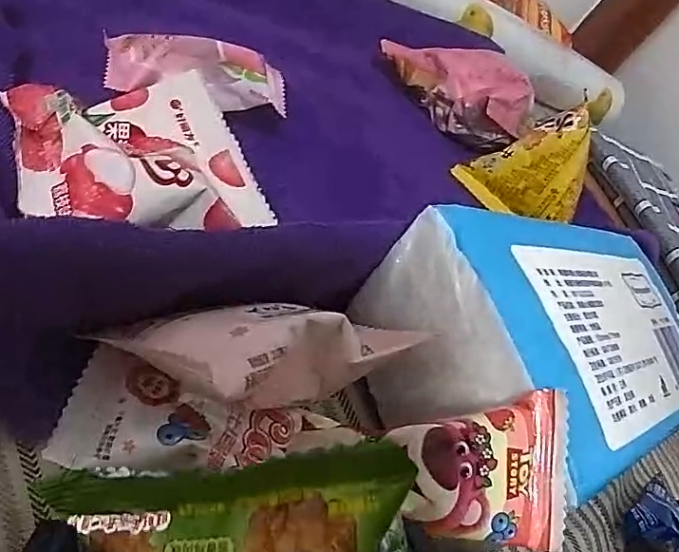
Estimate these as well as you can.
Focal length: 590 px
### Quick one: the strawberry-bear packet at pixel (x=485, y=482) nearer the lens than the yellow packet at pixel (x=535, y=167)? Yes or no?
yes

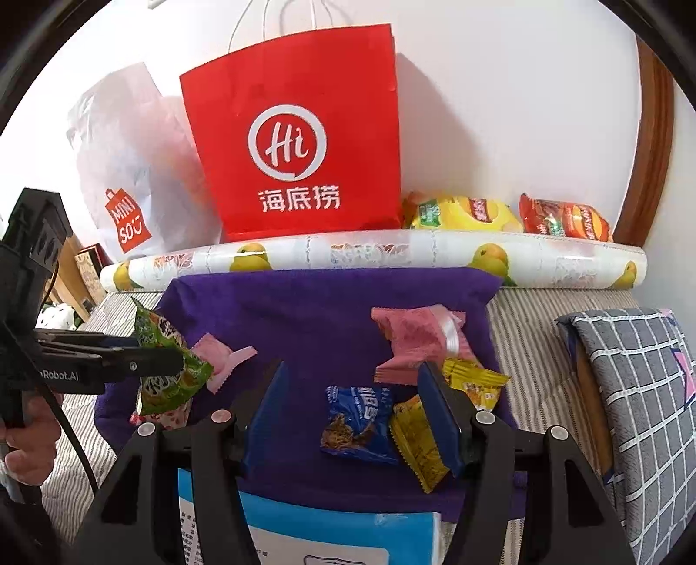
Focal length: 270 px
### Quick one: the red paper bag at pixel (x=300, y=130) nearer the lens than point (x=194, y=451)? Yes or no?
no

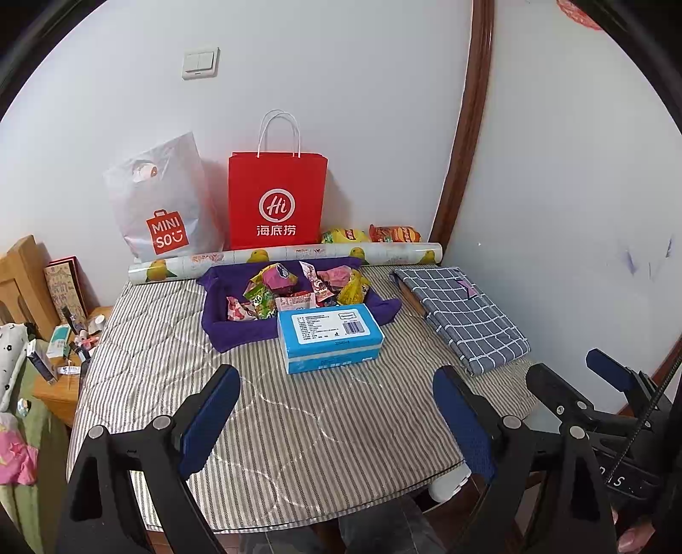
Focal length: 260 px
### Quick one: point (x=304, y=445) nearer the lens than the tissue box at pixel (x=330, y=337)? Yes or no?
yes

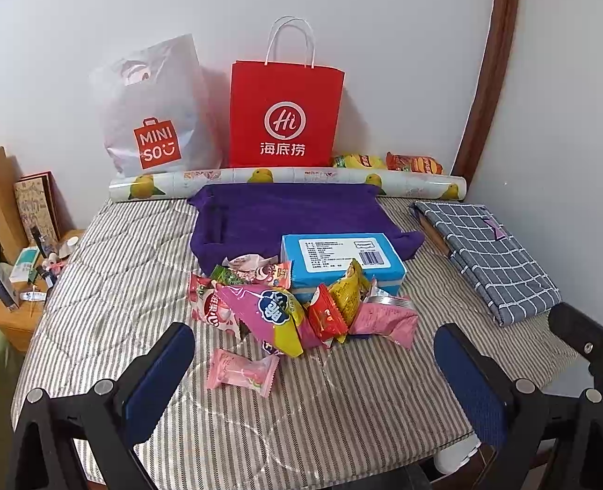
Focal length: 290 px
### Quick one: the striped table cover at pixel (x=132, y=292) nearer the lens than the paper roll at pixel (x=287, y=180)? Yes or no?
yes

